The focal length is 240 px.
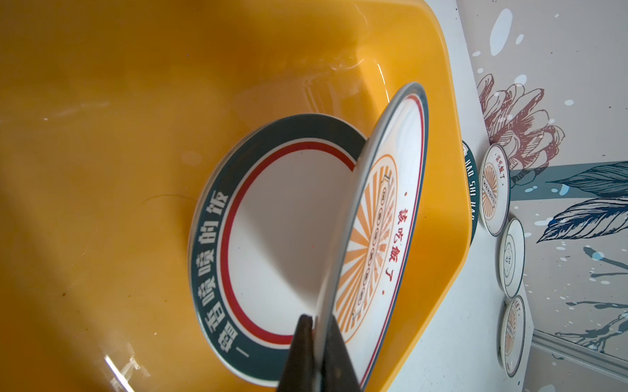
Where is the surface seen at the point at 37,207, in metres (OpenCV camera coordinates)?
(-0.134, 0.005, 0.116)

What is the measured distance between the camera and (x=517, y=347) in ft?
2.07

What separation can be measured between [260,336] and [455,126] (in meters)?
0.25

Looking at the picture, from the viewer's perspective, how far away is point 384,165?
0.455ft

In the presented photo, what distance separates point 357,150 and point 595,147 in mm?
534

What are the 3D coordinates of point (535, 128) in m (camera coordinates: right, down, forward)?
(0.438, -0.124, 0.460)

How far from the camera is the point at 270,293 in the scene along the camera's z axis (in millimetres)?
150

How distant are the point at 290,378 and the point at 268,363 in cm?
10.2

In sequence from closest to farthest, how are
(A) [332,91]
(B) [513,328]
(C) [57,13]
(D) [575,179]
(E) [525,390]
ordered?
(C) [57,13] → (A) [332,91] → (D) [575,179] → (B) [513,328] → (E) [525,390]

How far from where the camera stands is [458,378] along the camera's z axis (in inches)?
16.99

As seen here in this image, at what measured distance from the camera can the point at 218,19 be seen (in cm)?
11.6

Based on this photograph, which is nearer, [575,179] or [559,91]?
[559,91]

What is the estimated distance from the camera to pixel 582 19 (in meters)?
0.34

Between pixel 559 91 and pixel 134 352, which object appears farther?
pixel 559 91

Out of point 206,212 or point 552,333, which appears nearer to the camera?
point 206,212

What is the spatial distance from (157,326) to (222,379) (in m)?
0.06

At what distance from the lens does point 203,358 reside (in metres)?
0.17

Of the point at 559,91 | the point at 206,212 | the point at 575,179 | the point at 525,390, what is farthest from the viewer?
the point at 525,390

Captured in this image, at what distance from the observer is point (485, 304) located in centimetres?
51.0

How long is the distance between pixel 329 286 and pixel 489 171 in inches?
21.87

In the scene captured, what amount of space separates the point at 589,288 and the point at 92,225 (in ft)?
3.22

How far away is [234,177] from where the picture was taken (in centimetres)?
13.1

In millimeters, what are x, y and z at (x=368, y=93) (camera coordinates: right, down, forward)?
(59, -105, 255)
